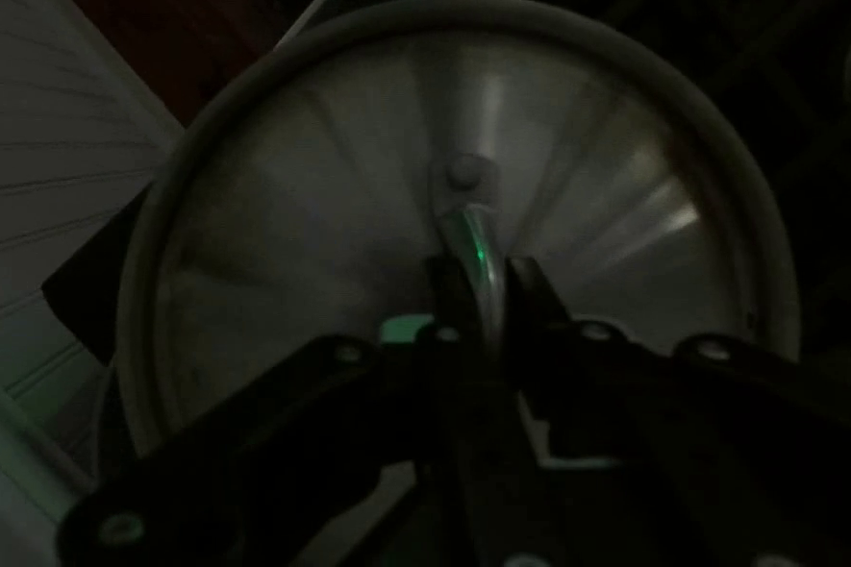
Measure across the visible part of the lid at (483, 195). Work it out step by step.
Actual span ≈ 16.8 cm
Edges: (130, 247), (751, 156)
Apparent span = √((751 − 130)² + (247 − 156)²) = 628 px
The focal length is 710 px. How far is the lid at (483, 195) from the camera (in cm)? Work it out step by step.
Distance = focal length × actual span ÷ apparent span = 710 × 16.8 ÷ 628 = 19.0 cm
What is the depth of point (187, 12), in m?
1.305
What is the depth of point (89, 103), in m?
0.940
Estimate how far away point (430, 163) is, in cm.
19.0
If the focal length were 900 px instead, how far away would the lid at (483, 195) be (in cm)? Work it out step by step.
Distance = focal length × actual span ÷ apparent span = 900 × 16.8 ÷ 628 = 24.1 cm
